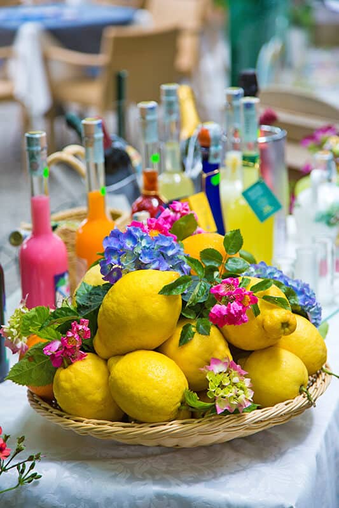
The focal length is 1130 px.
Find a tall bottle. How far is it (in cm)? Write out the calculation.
Pixel: (42, 236)
Edges: (35, 131), (46, 305)
Size in the image = √((46 - 35)² + (305 - 131)²) = 174 px
True size ≈ 26.4 cm
Distance = focal length × true size / size in the image = 1130 × 26.4 / 174 = 171.4 cm
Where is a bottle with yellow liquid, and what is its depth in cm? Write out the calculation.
Pixel: (250, 177)
Edges: (246, 97), (257, 261)
Size in the image = √((257 - 246)² + (261 - 97)²) = 164 px
True size ≈ 27.7 cm
Distance = focal length × true size / size in the image = 1130 × 27.7 / 164 = 190.9 cm
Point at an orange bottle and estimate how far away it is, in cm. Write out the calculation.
Pixel: (95, 199)
Edges: (78, 280), (96, 118)
Size in the image = √((96 - 78)² + (280 - 118)²) = 163 px
True size ≈ 25.7 cm
Distance = focal length × true size / size in the image = 1130 × 25.7 / 163 = 178.2 cm
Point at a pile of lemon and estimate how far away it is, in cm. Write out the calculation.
Pixel: (173, 369)
Edges: (58, 369), (324, 344)
Size in the image = √((324 - 58)² + (369 - 344)²) = 267 px
True size ≈ 32.3 cm
Distance = focal length × true size / size in the image = 1130 × 32.3 / 267 = 136.7 cm
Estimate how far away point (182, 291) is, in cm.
136.4
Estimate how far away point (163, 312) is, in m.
1.358
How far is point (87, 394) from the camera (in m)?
1.365
